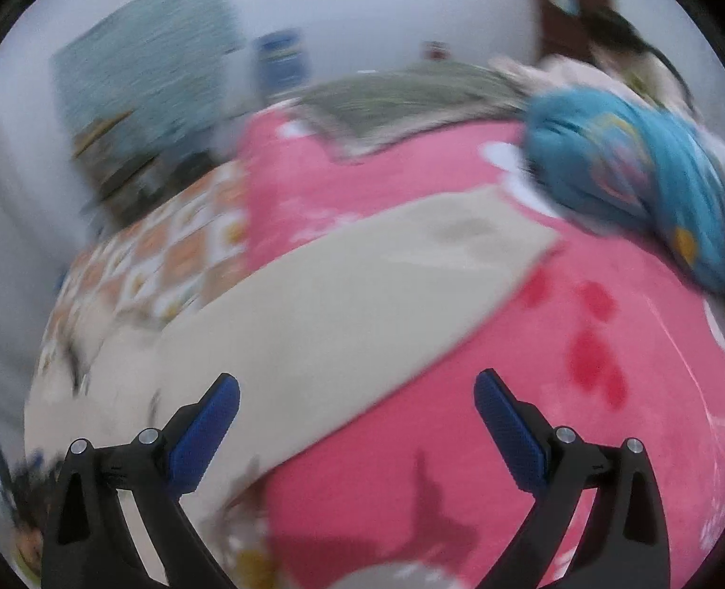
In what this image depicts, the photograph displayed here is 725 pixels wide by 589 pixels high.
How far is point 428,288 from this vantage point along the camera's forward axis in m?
0.223

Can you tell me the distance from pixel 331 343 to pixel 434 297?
8.5cm

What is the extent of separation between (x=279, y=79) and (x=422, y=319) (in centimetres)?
174.5

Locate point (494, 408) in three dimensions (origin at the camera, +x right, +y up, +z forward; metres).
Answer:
(0.047, -0.040, 0.090)

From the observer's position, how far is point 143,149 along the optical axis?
128.0 cm

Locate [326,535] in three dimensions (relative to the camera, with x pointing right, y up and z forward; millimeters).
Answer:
(-21, -150, 134)

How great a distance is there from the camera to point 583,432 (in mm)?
145

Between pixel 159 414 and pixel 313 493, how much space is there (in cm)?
17.1

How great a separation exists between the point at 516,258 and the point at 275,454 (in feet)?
0.812

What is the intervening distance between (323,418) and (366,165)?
1.060 feet

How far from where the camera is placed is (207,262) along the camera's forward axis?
34.3 cm

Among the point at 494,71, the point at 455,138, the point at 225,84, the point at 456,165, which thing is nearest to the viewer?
the point at 456,165

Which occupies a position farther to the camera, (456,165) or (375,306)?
(456,165)

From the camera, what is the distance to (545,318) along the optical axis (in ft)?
0.674

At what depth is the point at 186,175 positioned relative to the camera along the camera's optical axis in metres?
1.319

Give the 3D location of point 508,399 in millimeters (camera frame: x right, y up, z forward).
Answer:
(49, -35, 84)

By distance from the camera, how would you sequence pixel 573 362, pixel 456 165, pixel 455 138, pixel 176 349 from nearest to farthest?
pixel 573 362
pixel 176 349
pixel 456 165
pixel 455 138

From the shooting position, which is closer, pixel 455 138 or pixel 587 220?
pixel 587 220

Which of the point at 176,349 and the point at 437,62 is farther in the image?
the point at 437,62

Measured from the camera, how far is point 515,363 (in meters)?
0.188

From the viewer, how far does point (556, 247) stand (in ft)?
0.824

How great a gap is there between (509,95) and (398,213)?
0.484 meters

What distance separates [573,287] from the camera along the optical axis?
8.64 inches
